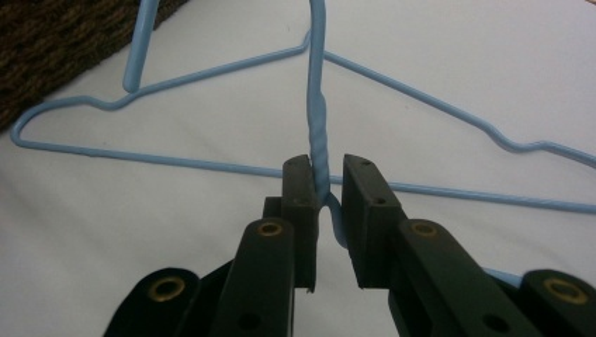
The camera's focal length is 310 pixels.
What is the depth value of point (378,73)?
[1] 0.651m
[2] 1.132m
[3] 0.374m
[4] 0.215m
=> 4
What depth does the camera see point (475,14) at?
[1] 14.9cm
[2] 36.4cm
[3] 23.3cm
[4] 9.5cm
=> 3
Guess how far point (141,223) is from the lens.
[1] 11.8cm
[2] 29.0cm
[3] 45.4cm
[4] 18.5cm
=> 4
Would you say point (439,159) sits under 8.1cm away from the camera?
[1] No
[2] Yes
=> 1
